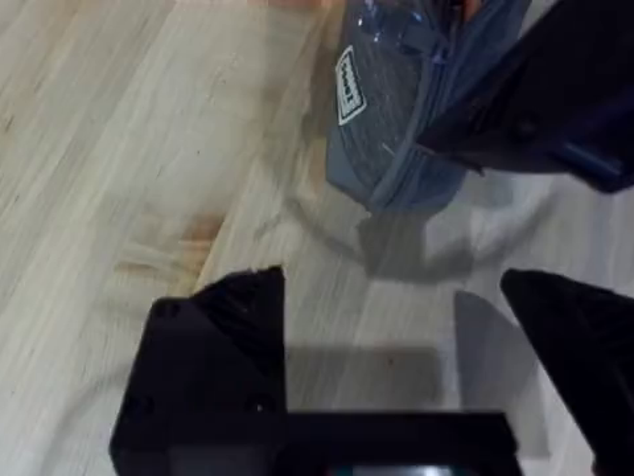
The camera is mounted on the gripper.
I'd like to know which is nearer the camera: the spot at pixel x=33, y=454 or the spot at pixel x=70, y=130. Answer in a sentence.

Of the spot at pixel x=33, y=454 and the spot at pixel x=70, y=130, the camera is closer to the spot at pixel x=33, y=454.

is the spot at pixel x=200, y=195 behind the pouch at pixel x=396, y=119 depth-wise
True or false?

true

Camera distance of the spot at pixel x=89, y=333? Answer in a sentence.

Along the camera's viewing axis, the spot at pixel x=89, y=333 is 9.8 in out.

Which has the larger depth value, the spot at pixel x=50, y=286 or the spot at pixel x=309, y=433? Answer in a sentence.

Between the spot at pixel x=50, y=286 and the spot at pixel x=309, y=433, the object deeper in the scene is the spot at pixel x=50, y=286.

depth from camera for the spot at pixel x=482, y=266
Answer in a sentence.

The camera's distance to the spot at pixel x=482, y=266 comes out to 10.9 in.

